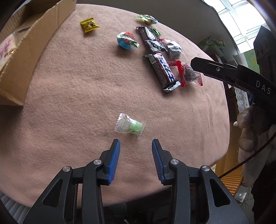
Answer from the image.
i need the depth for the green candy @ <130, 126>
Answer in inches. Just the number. 5.4
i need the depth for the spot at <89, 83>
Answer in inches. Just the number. 5.0
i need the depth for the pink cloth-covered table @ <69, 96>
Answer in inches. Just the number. 4.4
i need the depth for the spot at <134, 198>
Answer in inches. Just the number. 4.9
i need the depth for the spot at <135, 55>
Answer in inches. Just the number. 6.4
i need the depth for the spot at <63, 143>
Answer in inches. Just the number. 4.0
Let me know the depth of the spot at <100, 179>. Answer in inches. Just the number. 2.5
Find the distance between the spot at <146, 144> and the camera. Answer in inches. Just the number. 5.8
